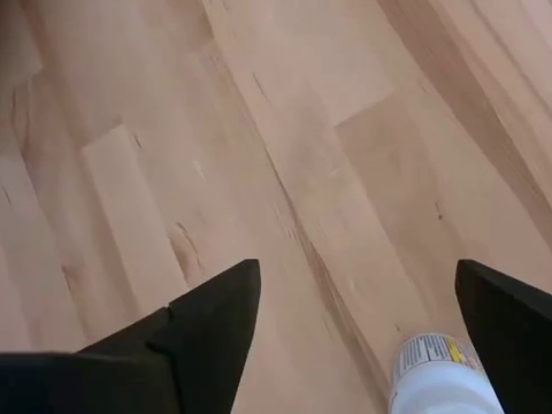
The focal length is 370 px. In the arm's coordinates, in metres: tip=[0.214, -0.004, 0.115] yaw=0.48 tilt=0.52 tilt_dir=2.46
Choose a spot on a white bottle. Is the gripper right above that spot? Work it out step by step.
White bottle: pixel (439, 374)
Spot straight below the gripper: (390, 262)
Error right in the picture ≈ 0.024 m
Error up in the picture ≈ -0.046 m
Picture right, in the arm's axes = (cos(yaw), sin(yaw)) = (cos(0.48), sin(0.48)) = (0.887, 0.462)
Picture up, in the arm's axes = (-sin(yaw), cos(yaw)) = (-0.462, 0.887)
Move = error right × picture right + error up × picture up = 0.024 × (0.887, 0.462) + (-0.046) × (-0.462, 0.887) = (0.043, -0.030) m
Goal = tip + move = (0.214, -0.004) + (0.043, -0.030) = (0.257, -0.034) m
Distance to move = √(0.043² + (-0.030)²) = 0.052 m
Lined up (within 0.02 m)? 0.052 ≥ 0.02, so no
